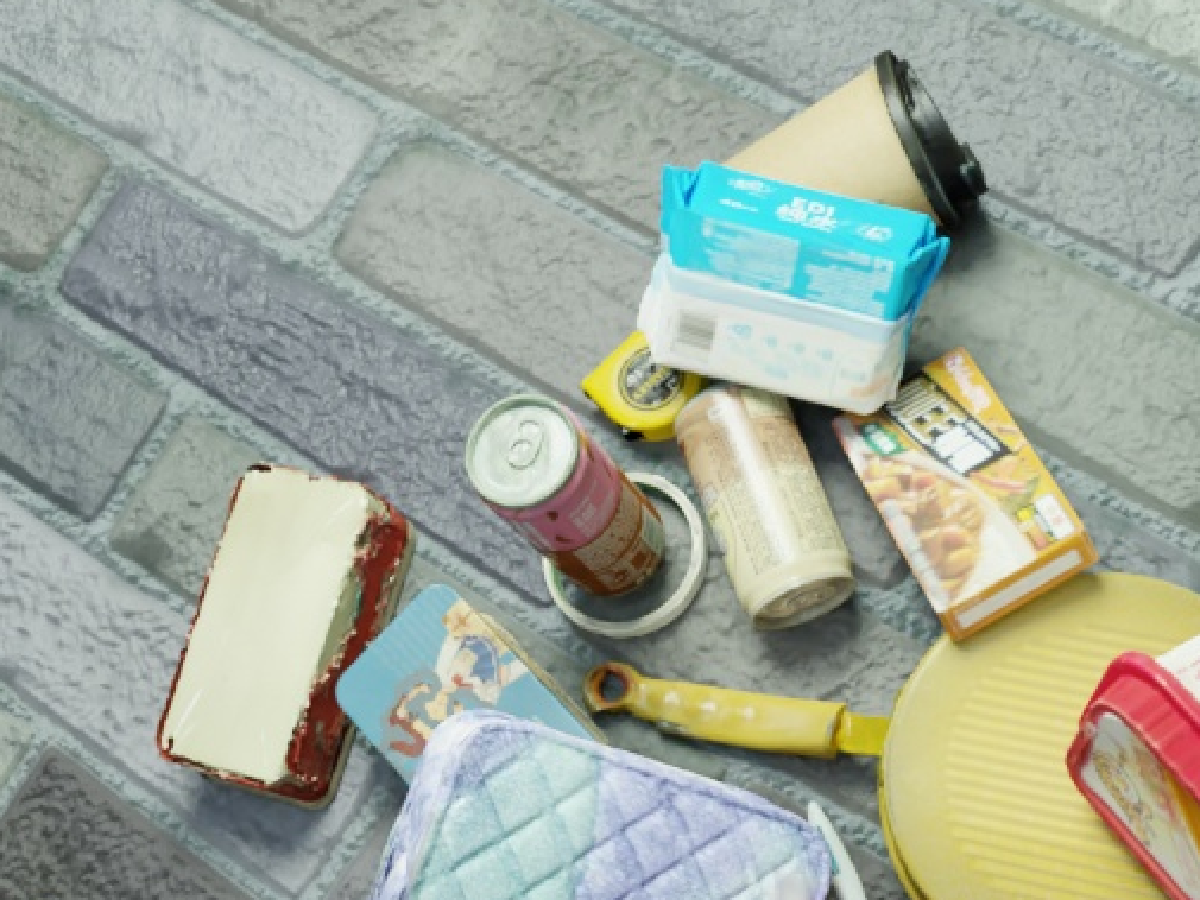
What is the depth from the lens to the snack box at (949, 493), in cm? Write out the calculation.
Edge pixels: (904, 377), (1031, 600)
Physical size parallel to the image plane: about 12.2 cm
Size in the image = sqrt((1031 - 904)^2 + (600 - 377)^2) = 257 px
Focal length: about 2180 px
Depth = focal length * physical size / size in the image = 2180 * 12.2 / 257 = 103.5 cm
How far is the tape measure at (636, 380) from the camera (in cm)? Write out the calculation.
Edge pixels: (587, 374), (674, 437)
Physical size parallel to the image plane: about 5.5 cm
Size in the image = sqrt((674 - 587)^2 + (437 - 374)^2) = 107 px
Depth = focal length * physical size / size in the image = 2180 * 5.5 / 107 = 112.1 cm
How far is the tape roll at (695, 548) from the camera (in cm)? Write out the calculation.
Edge pixels: (695, 502), (574, 626)
Physical size parallel to the image plane: about 8.9 cm
Size in the image = sqrt((695 - 574)^2 + (626 - 502)^2) = 173 px
Depth = focal length * physical size / size in the image = 2180 * 8.9 / 173 = 112.2 cm
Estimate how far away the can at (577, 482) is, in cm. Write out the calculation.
Edge pixels: (483, 412), (649, 579)
Physical size parallel to the image plane: about 11.3 cm
Size in the image = sqrt((649 - 483)^2 + (579 - 412)^2) = 235 px
Depth = focal length * physical size / size in the image = 2180 * 11.3 / 235 = 104.8 cm
